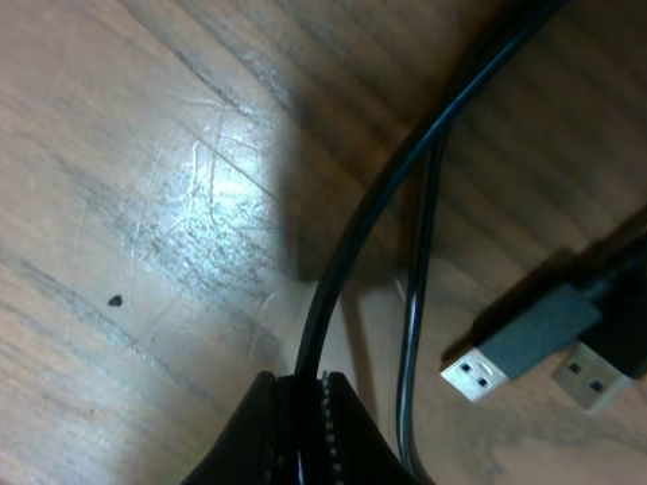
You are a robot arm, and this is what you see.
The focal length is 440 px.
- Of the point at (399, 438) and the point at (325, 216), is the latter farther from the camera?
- no
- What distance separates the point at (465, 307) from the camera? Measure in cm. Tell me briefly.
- The camera is 11.3 centimeters from the point at (465, 307).
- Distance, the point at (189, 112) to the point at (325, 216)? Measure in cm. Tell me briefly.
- Just about 3.9 centimeters.
